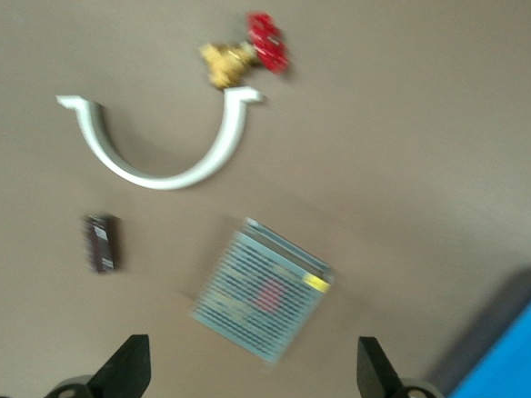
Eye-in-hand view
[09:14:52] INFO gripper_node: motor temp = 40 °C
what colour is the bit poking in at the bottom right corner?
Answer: it's bright blue with a dark edge.
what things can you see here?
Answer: white curved piece, gold and red lumps, small dark block, clear ridged packet, gripper fingers
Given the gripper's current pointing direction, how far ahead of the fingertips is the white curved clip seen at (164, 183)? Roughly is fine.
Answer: 198 millimeters
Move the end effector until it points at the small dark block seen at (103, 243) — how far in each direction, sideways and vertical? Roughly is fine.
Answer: 177 millimeters to the left / 20 millimeters up
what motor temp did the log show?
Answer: 40 °c
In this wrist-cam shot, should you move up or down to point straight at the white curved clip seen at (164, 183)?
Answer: Up
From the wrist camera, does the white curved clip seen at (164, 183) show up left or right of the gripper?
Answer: Left
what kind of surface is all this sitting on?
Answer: it's a plain, smooth tan-brown surface.
